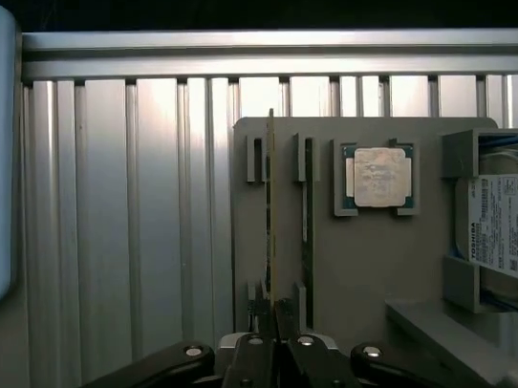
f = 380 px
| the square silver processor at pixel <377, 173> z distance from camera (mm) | 275 |
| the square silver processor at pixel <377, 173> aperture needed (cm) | 4.8 |
